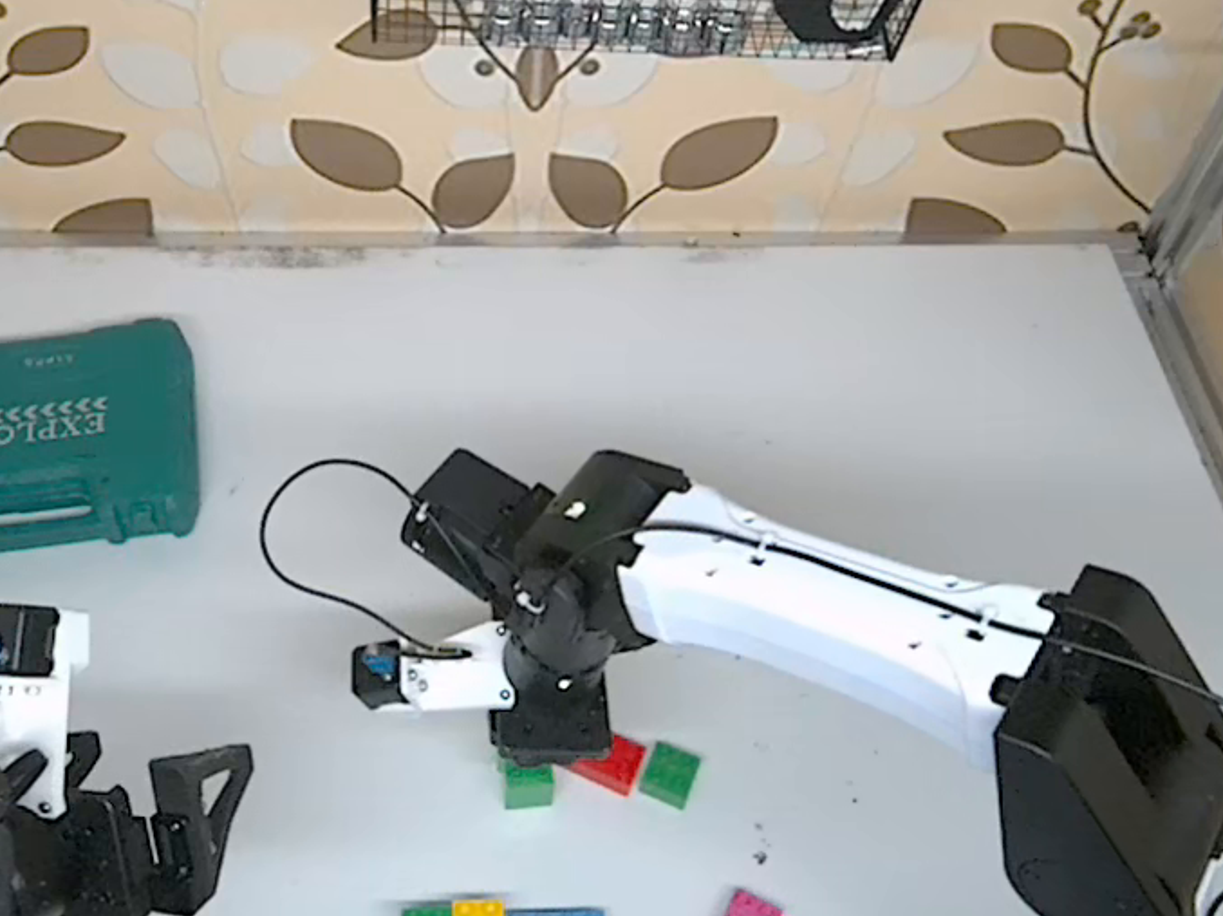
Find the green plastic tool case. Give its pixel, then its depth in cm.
(91, 436), 103.2 cm
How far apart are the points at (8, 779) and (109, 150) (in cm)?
78.9
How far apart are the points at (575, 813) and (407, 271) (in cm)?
52.2
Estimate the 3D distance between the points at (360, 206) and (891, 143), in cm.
48.3
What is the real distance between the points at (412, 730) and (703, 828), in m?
0.244
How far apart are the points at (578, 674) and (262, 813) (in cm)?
37.5
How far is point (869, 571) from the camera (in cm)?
55.3
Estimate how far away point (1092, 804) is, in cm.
47.2
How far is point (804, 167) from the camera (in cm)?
120.4
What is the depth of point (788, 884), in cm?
86.1
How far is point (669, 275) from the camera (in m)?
1.214
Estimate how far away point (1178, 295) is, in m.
1.251
